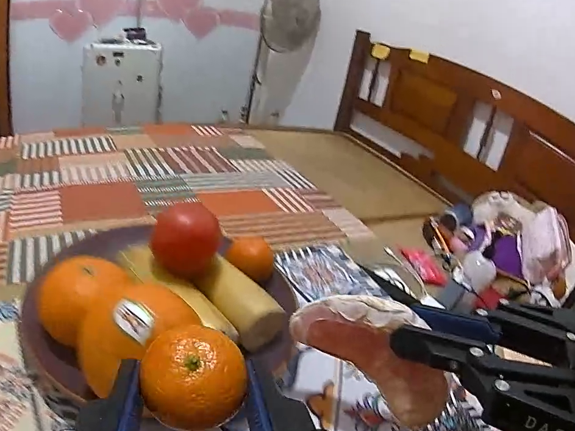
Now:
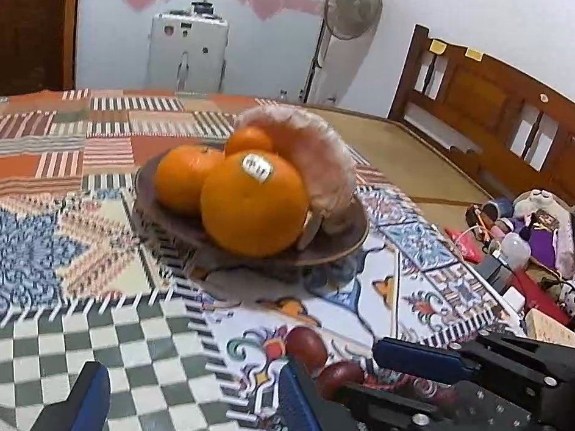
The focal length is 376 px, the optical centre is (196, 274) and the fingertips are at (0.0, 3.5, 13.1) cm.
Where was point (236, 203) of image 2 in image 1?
[114, 362]
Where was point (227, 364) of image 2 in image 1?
out of view
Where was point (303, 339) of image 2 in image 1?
out of view
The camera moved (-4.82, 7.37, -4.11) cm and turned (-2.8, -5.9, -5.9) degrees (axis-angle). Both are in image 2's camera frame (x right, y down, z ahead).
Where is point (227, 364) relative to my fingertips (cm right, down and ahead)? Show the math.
In image 1: out of view, so can't triangulate
Depth by eye: about 20.0 cm
Right of the camera = (x - centre x) * depth / focal length = (227 - 196) * 20.0 / 376 = 1.6 cm
Down from the camera = (y - centre y) * depth / focal length = (364 - 274) * 20.0 / 376 = 4.8 cm
From the fingertips = (right, down, depth) - fingertips = (1.6, 4.8, 20.0) - (0.0, 3.5, 13.1) = (1.6, 1.3, 6.9) cm
Would the fingertips close on that exact spot? no
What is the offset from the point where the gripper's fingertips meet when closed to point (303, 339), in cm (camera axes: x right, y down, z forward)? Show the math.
In image 1: out of view, so can't triangulate
Depth by eye: about 20.0 cm
Right of the camera: about 5.9 cm
Down from the camera: about 3.6 cm
From the fingertips = (right, down, depth) - fingertips = (5.9, 3.6, 20.0) - (0.0, 3.5, 13.1) = (5.9, 0.1, 6.9) cm
Would the fingertips close on that exact spot? no
